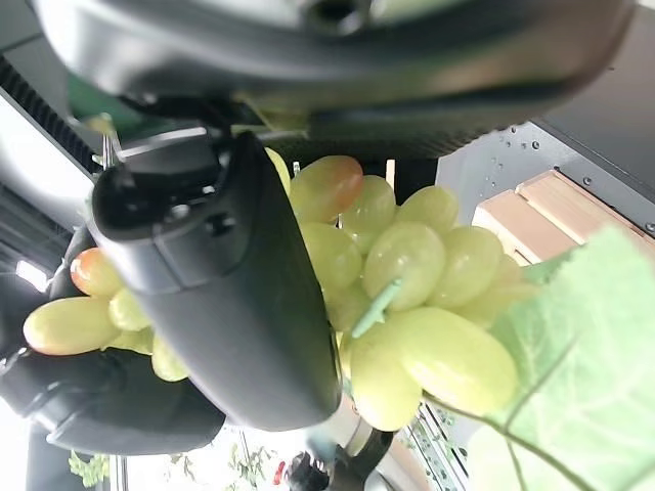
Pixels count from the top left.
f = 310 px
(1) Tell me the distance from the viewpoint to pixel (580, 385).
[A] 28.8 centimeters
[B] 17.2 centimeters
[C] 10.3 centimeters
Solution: C
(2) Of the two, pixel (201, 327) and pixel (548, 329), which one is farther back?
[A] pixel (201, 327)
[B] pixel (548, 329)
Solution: B
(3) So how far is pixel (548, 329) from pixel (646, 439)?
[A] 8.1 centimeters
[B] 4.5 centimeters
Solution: B
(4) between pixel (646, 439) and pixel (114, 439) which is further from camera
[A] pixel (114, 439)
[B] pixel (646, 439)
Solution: A
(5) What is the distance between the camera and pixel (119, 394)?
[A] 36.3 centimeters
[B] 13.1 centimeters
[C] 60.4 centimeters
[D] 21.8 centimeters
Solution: B
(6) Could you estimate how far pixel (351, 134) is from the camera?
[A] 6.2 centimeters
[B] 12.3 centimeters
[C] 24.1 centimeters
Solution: A
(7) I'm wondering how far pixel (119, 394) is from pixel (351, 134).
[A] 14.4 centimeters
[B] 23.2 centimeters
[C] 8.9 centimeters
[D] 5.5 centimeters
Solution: A
